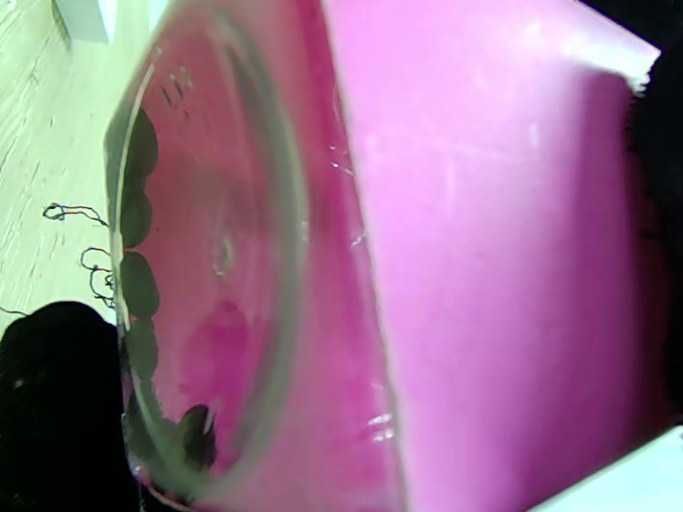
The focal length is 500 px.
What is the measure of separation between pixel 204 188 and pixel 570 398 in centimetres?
5.6

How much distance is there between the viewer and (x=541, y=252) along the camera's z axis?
0.212 feet

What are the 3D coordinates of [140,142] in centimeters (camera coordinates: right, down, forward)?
(-3.3, -1.8, 8.1)

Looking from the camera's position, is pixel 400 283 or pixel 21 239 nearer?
pixel 400 283

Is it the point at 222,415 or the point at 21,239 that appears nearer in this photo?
the point at 222,415

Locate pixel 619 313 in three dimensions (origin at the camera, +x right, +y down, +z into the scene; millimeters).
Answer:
(38, 8, 70)

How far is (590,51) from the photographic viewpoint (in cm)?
7.7

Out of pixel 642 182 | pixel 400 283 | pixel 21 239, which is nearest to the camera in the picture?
pixel 400 283

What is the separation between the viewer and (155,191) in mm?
78

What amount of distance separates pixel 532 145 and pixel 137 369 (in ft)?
0.224

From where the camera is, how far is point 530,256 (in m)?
0.064

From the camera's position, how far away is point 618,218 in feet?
0.237

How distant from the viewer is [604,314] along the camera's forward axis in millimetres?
68

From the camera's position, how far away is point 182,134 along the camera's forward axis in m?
0.073

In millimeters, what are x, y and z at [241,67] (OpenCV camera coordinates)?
(-13, -23, 63)

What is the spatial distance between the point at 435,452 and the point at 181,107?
5.8cm

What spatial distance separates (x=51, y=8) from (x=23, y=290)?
0.610 ft

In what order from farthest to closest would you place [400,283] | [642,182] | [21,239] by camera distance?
[21,239], [642,182], [400,283]

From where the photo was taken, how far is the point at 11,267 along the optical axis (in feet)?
0.915

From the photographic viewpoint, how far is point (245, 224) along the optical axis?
0.205 feet

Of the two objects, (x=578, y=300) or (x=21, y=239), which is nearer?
(x=578, y=300)

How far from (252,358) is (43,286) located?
33.5 centimetres

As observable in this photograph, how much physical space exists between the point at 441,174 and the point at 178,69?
42mm
